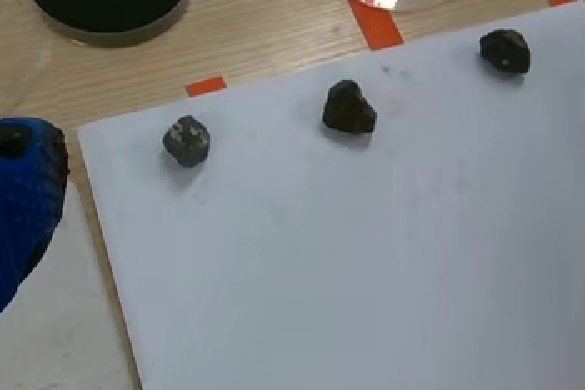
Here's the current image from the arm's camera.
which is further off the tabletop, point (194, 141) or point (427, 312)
Point (194, 141)
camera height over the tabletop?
0.289 meters
